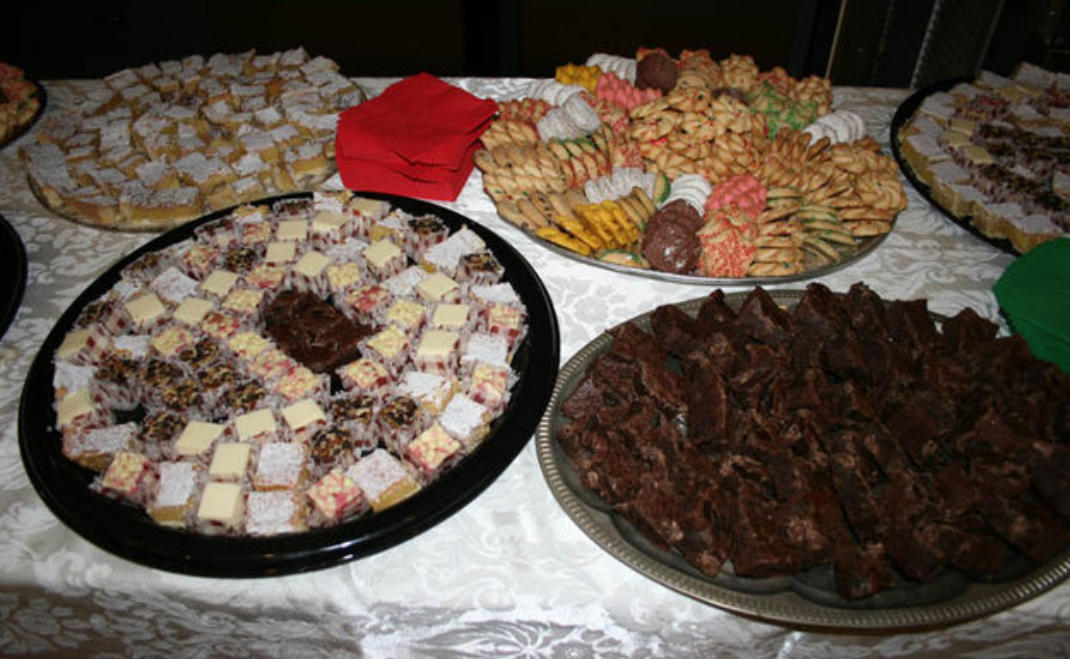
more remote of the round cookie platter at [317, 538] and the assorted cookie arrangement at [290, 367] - The assorted cookie arrangement.
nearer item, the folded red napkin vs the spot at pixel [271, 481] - The spot at pixel [271, 481].
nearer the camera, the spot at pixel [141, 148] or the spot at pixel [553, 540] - The spot at pixel [553, 540].
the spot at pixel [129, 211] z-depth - 77.8 cm.
